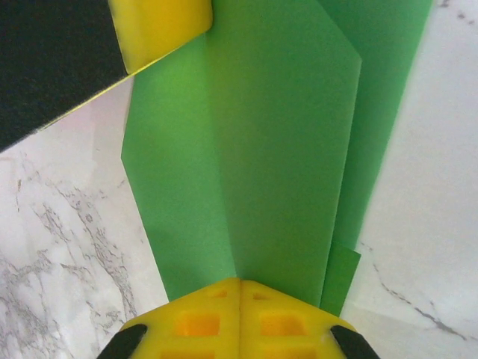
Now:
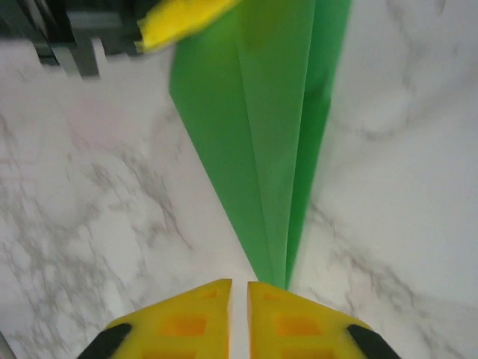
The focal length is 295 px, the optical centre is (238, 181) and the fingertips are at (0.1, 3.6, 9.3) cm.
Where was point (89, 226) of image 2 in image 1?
[39, 276]
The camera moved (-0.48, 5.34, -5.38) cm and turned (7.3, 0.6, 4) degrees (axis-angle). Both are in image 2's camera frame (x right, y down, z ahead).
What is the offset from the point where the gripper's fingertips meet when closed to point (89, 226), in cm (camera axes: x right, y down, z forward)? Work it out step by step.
In image 1: (39, 276)
Lens distortion: small
Without the rotation = (39, 276) rotated by (-7.3, -0.6, -4) degrees = (32, 335)
Disparity in y = 335 - 226 = 109 px
Pixels from centre = 335 - 181 = 154 px
Depth = (focal length · move down - pixels from centre · move ahead) / disparity = (295 · 5.34 - 154 · (-5.38)) / 109 = (1575.3 - (-828.52)) / 109 = 2403.82 / 109 = 22.1 cm
Right of the camera ≈ -11.3 cm
Down from the camera ≈ 3.3 cm
Offset = (right, down, depth) - fingertips = (-11.3, 3.3, 22.1) - (0.1, 3.6, 9.3) = (-11.4, -0.3, 12.8) cm
Between the fingers? no
